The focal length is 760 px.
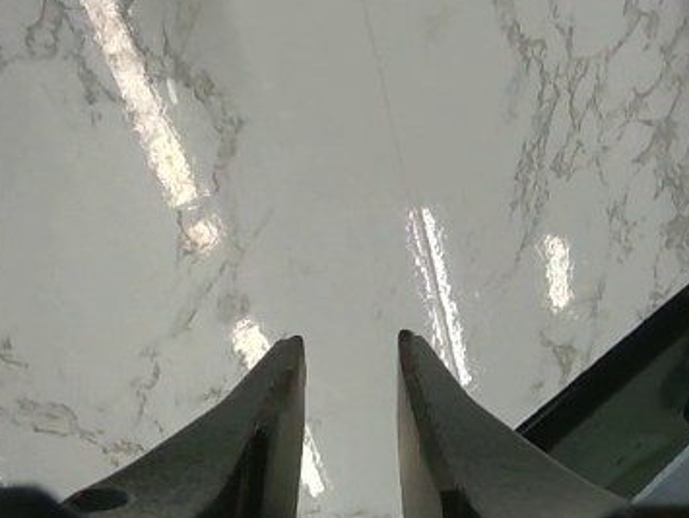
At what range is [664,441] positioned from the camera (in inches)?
20.04

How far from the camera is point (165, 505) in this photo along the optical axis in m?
0.07

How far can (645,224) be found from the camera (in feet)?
1.29

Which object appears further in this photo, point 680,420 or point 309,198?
point 680,420

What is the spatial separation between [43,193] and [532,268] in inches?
8.73

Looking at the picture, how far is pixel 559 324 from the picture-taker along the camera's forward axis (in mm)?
382

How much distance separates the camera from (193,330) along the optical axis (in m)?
0.25

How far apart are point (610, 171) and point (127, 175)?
232mm

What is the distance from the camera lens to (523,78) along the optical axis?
29.6 cm

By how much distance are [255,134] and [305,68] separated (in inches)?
1.03

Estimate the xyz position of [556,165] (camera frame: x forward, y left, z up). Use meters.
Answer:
(0.330, -0.092, 0.041)

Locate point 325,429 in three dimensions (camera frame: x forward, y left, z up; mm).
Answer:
(311, 8, -70)

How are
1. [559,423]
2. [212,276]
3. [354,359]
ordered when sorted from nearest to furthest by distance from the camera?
[212,276]
[354,359]
[559,423]

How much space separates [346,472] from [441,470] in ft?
0.84

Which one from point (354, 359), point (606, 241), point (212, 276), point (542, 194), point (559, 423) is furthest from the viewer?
point (559, 423)

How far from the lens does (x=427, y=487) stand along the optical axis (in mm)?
95

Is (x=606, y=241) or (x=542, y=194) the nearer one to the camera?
(x=542, y=194)

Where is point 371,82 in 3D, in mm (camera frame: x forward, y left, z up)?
(255, -9, 59)

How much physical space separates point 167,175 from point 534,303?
0.663ft

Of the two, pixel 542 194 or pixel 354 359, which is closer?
pixel 354 359

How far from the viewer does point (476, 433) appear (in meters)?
0.10

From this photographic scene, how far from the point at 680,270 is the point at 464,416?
1.241 ft

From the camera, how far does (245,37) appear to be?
0.729 feet
